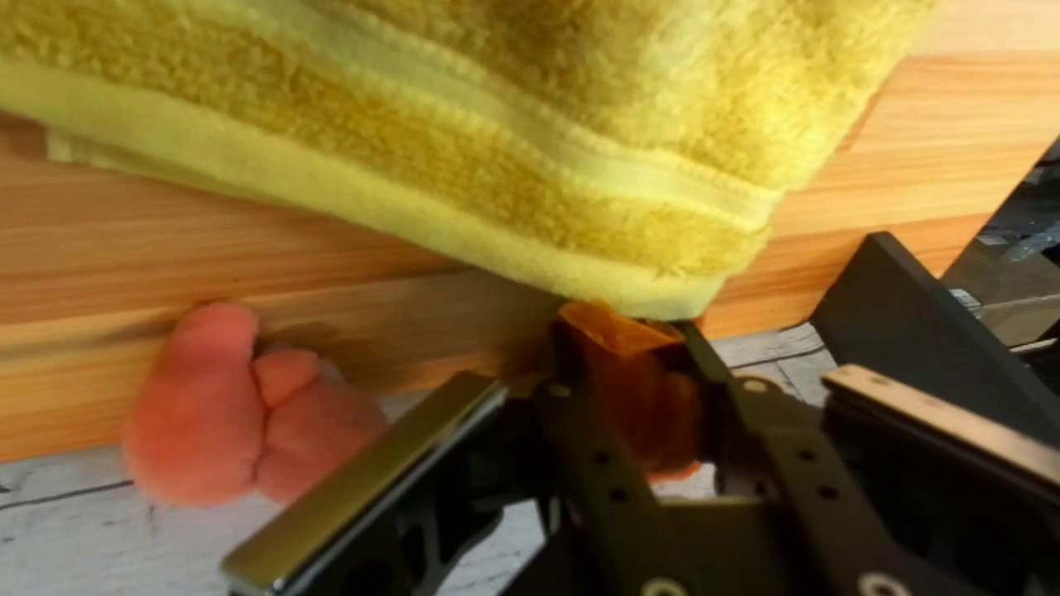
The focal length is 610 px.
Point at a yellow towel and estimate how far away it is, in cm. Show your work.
Location: (497, 149)
Edges: (54, 159), (826, 159)
Size in the image = 826 - 54 = 772 px
Actual size ≈ 14.8 cm
Distance from the camera = focal length * actual size / size in the image = 610 * 14.8 / 772 = 11.7 cm
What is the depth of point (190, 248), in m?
0.129
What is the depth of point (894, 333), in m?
0.191
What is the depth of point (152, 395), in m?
0.134
